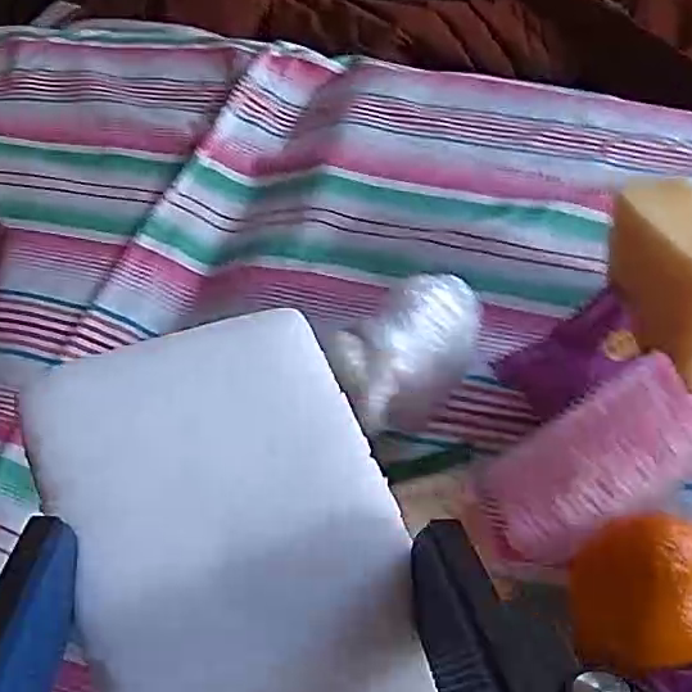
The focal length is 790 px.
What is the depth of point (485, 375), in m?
0.287
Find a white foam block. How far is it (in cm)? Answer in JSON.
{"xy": [247, 586], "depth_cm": 12.1}
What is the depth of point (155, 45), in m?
0.492
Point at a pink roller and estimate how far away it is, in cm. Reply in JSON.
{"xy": [600, 476], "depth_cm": 20.3}
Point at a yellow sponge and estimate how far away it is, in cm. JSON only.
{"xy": [690, 284], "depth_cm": 23.7}
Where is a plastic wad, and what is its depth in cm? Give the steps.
Location: (407, 342)
Edges: (388, 301), (441, 404)
Size in the image = √((441 − 388)² + (404 − 301)²) = 116 px
True size ≈ 3.9 cm
Depth = focal length × true size / size in the image = 790 × 3.9 / 116 = 26.6 cm
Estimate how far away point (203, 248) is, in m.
0.363
